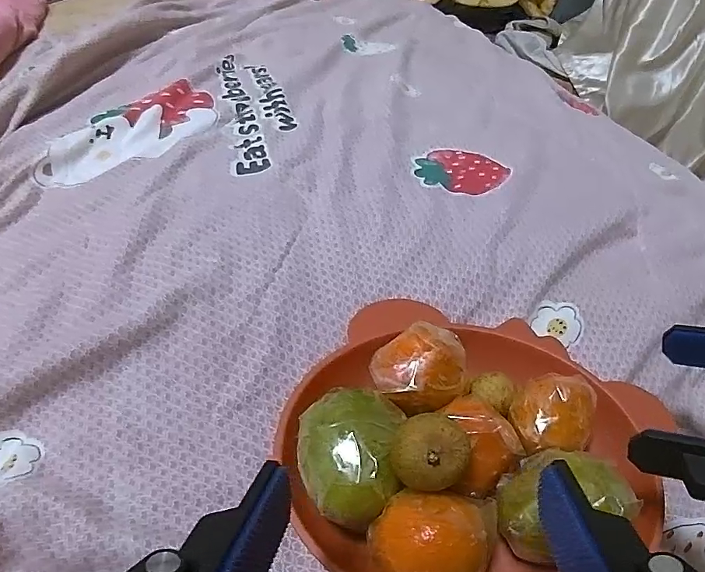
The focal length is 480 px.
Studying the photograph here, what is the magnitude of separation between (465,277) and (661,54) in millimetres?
1308

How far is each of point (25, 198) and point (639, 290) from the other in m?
0.41

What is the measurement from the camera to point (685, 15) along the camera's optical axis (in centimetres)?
95.2

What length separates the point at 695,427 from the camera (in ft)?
0.66

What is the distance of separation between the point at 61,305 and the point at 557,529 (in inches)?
8.98

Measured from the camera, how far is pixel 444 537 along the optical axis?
0.428 ft

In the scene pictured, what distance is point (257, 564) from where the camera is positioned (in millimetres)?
85

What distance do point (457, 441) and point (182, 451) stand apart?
0.354 ft

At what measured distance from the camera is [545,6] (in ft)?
4.68

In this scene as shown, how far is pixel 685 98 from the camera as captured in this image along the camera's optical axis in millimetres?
1069

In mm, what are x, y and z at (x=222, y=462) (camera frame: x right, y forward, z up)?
(-53, 174, -67)

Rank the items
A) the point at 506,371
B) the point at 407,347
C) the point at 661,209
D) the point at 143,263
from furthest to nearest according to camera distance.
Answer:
the point at 661,209 → the point at 143,263 → the point at 506,371 → the point at 407,347

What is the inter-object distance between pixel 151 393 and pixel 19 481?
0.07 m

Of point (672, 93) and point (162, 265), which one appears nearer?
point (162, 265)

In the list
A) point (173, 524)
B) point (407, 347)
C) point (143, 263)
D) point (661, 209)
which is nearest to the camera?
point (173, 524)

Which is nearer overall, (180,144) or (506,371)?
(506,371)

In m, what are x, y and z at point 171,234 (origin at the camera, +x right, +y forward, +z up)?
(-0.101, 0.253, 0.031)

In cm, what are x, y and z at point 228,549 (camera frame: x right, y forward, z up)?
(-2.5, 7.8, -4.8)

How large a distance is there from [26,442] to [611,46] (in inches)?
59.84

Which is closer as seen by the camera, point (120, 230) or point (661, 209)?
point (120, 230)

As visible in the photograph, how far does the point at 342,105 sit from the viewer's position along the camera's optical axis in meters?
0.39

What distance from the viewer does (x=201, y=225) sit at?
0.26m

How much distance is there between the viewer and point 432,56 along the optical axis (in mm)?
530
